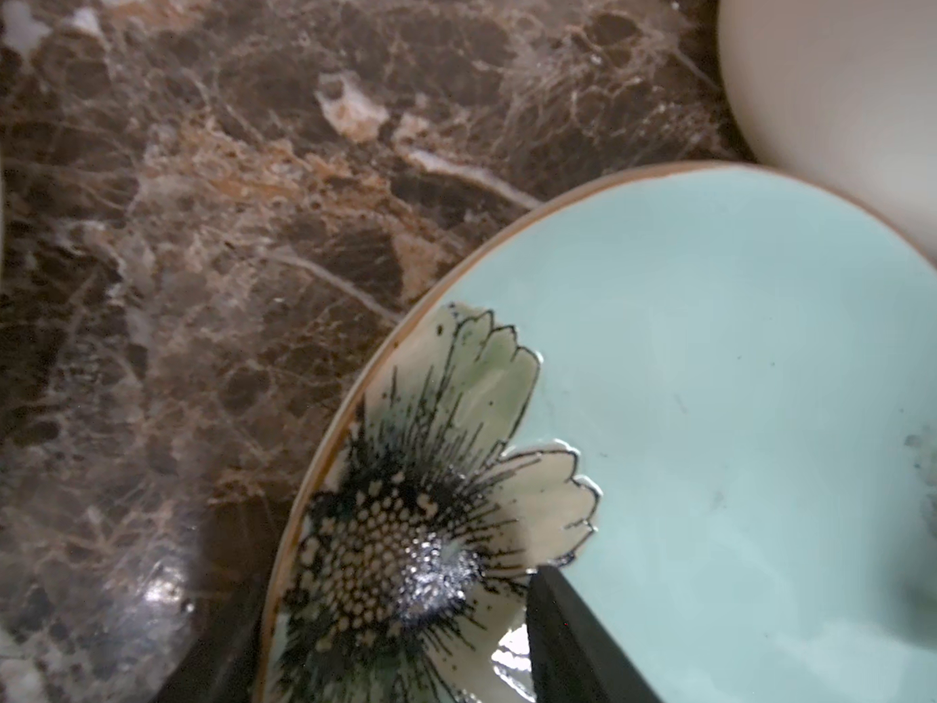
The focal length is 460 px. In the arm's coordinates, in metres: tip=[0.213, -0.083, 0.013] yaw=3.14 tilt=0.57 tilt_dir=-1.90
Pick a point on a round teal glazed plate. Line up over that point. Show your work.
Round teal glazed plate: at (698, 400)
Where the gripper would land: (399, 601)
Error right in the image ~ 0.072 m
Error up in the image ~ 0.037 m
Image right, in the arm's axes = (cos(yaw), sin(yaw)) = (cos(3.14), sin(3.14)) = (-1.000, 0.002)
Image up, in the arm's axes = (-sin(yaw), cos(yaw)) = (-0.002, -1.000)
Move = error right * image right + error up * image up = 0.072 * (-1.000, 0.002) + 0.037 * (-0.002, -1.000) = (-0.072, -0.037) m
Target = tip + move = (0.213, -0.083) + (-0.072, -0.037) = (0.141, -0.120) m
Distance to move = sqrt((-0.072)**2 + (-0.037)**2) = 0.081 m
Lined up to begin with (within 0.02 m)? 0.081 >= 0.02, so no
